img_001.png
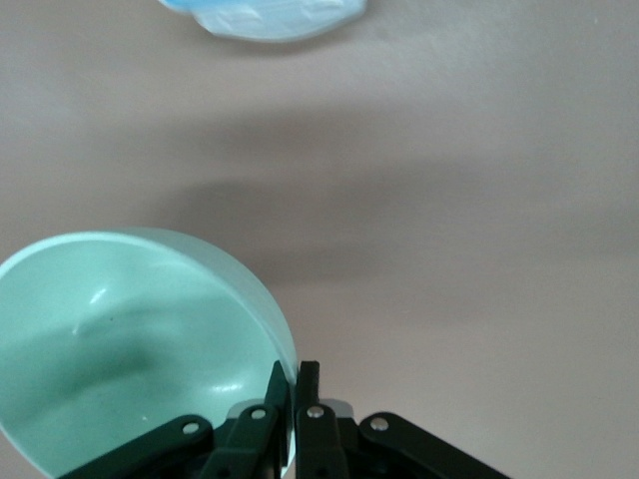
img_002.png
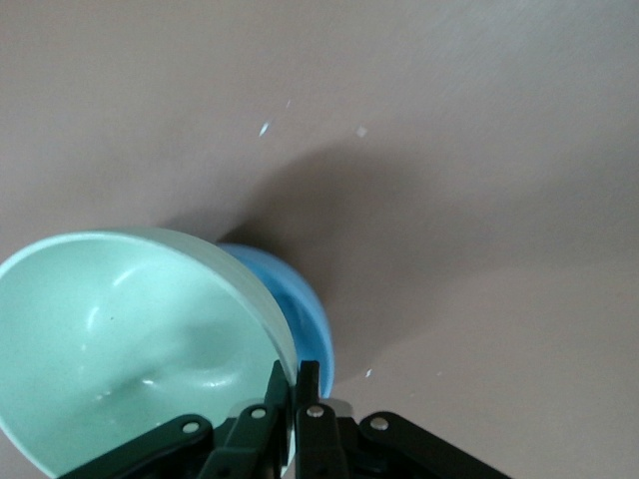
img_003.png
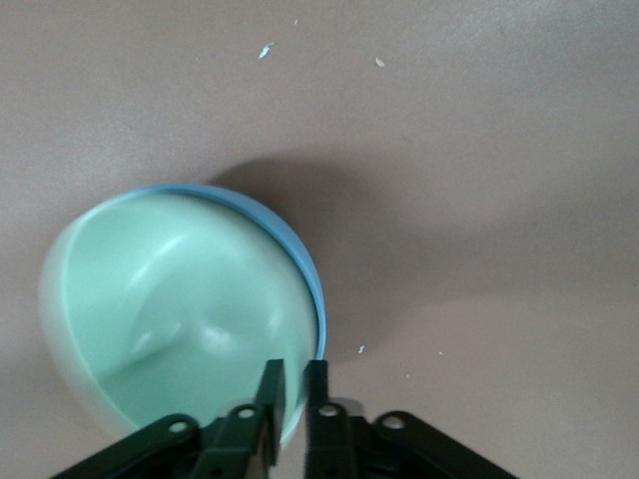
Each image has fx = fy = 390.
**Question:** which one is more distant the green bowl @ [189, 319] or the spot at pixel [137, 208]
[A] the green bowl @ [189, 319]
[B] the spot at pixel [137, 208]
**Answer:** A

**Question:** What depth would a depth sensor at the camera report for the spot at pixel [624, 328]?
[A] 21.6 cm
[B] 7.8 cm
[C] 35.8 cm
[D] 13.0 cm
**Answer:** A

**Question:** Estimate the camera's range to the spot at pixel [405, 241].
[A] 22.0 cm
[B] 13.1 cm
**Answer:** A

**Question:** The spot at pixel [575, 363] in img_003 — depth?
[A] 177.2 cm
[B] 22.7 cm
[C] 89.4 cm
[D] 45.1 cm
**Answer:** B

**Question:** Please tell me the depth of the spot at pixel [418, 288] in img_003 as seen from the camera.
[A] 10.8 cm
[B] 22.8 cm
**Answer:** B

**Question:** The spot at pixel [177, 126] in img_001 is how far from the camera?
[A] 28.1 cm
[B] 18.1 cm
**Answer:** A

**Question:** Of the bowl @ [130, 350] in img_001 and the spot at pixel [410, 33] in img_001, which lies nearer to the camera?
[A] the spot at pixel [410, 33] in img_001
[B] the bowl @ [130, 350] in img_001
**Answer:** B

